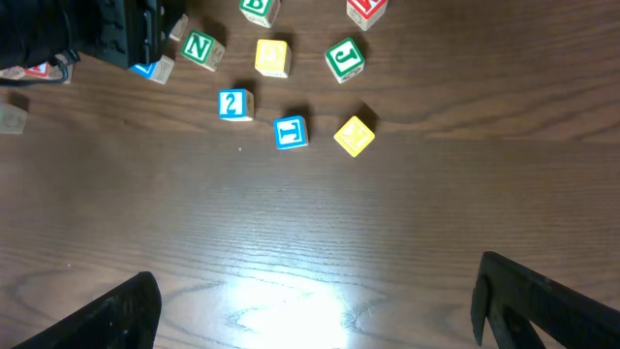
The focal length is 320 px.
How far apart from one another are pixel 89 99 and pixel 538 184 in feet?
1.70

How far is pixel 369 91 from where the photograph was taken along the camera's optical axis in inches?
13.34

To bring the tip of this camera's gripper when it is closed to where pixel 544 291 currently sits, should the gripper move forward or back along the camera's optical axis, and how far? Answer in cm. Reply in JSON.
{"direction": "back", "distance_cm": 2.7}

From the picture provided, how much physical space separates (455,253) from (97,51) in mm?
390

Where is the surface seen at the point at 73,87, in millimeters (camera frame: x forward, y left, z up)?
(381, 286, 104)

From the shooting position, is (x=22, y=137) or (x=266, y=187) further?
(x=22, y=137)

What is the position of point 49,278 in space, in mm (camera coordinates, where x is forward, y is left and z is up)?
(404, 333, -137)

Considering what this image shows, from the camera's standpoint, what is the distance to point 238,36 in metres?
0.35

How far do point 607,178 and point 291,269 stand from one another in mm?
344

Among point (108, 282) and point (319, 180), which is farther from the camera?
point (108, 282)

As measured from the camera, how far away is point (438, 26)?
326 mm

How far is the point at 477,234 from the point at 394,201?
94 millimetres

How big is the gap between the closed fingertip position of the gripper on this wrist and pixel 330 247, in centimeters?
26.7

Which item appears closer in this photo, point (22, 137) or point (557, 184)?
point (557, 184)

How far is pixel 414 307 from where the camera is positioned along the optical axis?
34.9 centimetres

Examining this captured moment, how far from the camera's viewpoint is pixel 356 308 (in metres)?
0.36

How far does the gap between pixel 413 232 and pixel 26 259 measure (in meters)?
0.49

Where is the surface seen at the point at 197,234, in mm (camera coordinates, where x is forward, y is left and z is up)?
(374, 131, -73)

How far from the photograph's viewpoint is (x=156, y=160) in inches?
14.72

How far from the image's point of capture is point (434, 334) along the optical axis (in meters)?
0.35

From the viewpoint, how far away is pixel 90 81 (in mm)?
377

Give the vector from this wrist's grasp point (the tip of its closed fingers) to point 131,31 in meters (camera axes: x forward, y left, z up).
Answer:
(0.147, 0.136, 0.145)

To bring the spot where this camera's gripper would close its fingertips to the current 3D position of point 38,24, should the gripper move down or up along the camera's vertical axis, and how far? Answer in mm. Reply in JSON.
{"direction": "up", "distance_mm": 129}

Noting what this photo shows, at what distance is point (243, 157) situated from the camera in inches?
14.20

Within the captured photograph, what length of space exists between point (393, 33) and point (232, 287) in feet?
1.11
